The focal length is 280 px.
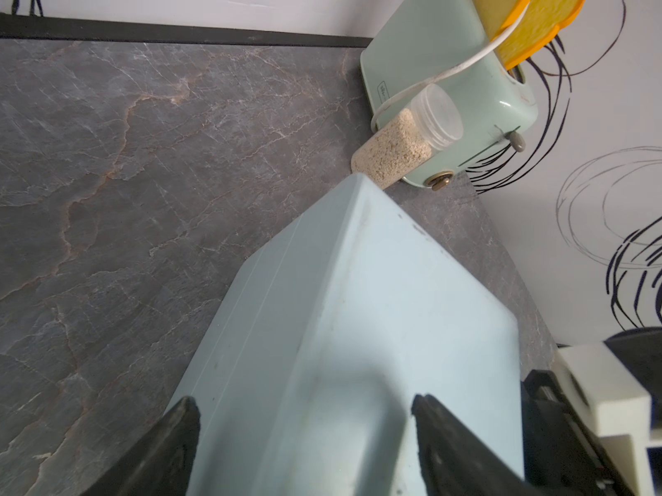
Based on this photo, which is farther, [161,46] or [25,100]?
[161,46]

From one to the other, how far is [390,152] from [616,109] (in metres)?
0.43

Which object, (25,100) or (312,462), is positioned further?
(25,100)

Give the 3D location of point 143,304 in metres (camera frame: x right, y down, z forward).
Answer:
(-0.141, 0.040, 0.195)

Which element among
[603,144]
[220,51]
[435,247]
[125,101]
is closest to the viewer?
[435,247]

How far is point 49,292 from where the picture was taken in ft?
0.54

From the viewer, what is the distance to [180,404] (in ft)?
0.28

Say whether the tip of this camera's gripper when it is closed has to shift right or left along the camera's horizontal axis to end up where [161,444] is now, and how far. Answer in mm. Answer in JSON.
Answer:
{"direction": "left", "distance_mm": 35}

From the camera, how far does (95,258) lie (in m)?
0.18

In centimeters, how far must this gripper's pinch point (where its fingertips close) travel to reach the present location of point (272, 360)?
1.9

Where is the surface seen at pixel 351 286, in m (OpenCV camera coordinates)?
(0.007, 0.013, 0.102)

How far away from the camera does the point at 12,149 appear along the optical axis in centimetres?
17.3

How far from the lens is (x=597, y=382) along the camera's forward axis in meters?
0.15

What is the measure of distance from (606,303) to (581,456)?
0.56 meters

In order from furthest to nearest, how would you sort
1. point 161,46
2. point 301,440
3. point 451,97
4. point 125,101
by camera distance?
point 451,97 > point 161,46 > point 125,101 > point 301,440

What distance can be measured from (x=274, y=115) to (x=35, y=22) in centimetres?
21.7

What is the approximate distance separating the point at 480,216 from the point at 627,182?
0.21m

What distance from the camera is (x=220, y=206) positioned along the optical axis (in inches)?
10.04

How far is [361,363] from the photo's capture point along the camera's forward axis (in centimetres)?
9.4

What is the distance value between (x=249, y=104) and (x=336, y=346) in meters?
0.30

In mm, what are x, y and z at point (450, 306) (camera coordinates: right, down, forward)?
(55, 26, 136)

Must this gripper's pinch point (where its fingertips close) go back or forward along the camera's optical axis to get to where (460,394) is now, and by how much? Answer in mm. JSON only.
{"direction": "forward", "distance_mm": 27}

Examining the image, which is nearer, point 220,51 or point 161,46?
point 161,46

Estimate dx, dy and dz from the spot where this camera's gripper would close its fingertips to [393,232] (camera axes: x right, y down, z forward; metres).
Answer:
(0.036, -0.057, 0.032)

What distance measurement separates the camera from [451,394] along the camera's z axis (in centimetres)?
11.8

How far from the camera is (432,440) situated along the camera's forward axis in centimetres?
8.3

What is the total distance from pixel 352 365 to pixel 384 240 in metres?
0.05
